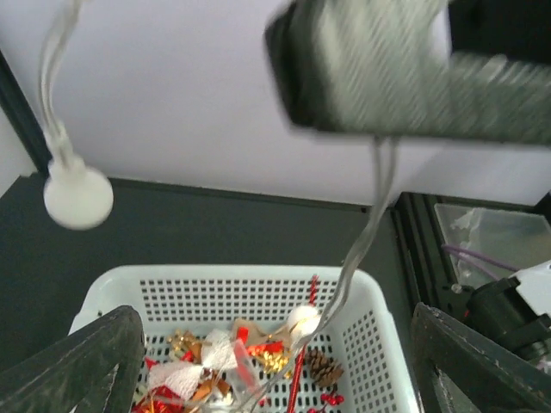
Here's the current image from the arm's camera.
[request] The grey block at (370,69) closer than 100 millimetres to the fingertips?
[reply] yes
